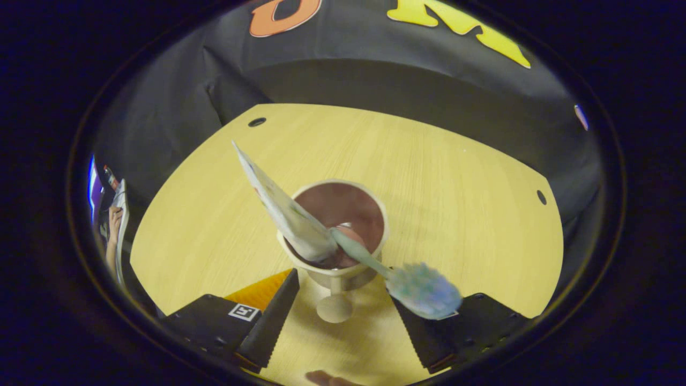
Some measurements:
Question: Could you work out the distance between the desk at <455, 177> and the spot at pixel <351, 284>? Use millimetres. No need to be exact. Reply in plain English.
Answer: Approximately 275 mm.

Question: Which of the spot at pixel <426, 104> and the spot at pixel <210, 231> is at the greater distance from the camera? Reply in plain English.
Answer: My answer is the spot at pixel <426, 104>.

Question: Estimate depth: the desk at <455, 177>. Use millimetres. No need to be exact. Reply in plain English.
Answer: It's roughly 275 mm from the lens.

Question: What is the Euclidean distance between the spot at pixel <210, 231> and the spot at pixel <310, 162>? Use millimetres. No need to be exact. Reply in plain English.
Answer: That's roughly 222 mm.

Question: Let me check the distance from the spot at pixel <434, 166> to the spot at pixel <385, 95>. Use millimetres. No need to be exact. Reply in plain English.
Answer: Just about 248 mm.

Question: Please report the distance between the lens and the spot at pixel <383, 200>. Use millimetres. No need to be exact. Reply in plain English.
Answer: I'd say 243 mm.

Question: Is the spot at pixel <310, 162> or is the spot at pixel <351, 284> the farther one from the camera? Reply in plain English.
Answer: That's the spot at pixel <310, 162>.

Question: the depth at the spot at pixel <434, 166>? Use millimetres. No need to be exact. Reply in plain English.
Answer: Depth: 290 mm.

